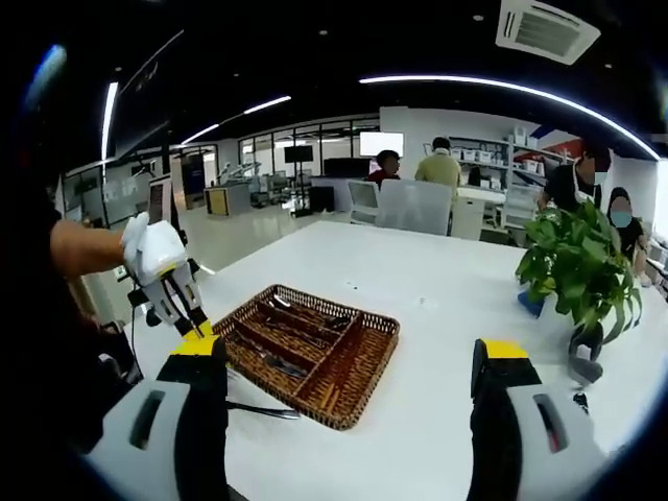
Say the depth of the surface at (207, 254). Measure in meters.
Somewhere near 2.90 meters.
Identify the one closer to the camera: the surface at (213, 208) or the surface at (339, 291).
Going with the surface at (339, 291).
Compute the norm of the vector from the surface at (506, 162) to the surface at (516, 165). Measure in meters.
roughly 0.25 meters
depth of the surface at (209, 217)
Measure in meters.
About 4.93 meters.
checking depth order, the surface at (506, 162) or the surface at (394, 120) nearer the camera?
the surface at (506, 162)
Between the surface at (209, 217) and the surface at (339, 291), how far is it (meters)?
Around 5.64 meters.
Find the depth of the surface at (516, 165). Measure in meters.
Around 3.48 meters.
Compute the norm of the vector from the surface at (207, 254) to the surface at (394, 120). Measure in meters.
About 5.06 meters, straight-line.
